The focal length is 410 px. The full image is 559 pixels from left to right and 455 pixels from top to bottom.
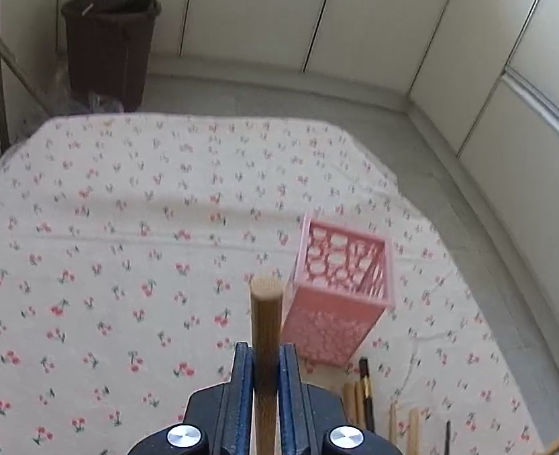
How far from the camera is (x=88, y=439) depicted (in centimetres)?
25.8

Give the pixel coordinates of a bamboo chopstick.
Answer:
(266, 328)

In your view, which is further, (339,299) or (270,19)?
(270,19)

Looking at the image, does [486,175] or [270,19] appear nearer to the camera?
[486,175]

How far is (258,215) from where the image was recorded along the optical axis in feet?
1.561

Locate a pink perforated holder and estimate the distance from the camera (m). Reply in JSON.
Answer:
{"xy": [342, 301], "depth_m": 0.301}

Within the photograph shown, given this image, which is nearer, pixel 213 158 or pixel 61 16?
pixel 213 158

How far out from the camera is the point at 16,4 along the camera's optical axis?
701mm

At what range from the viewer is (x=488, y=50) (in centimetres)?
100.0

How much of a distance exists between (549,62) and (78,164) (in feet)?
3.321

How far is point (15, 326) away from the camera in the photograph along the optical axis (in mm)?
304

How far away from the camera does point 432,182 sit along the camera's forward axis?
3.898ft

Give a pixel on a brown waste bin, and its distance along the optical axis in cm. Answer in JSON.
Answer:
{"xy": [111, 49], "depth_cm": 87.0}

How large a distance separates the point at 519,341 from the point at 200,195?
2.551 ft

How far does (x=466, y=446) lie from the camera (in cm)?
32.6

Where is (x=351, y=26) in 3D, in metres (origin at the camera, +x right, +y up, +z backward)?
(0.235, 0.649, -1.213)

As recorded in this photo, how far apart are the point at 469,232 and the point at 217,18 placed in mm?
953

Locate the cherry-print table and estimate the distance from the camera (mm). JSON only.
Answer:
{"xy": [54, 301], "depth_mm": 335}

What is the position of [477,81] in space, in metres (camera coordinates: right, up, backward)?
(0.577, 0.432, -1.061)

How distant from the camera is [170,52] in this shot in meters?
1.185

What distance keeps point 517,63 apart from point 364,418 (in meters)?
0.996
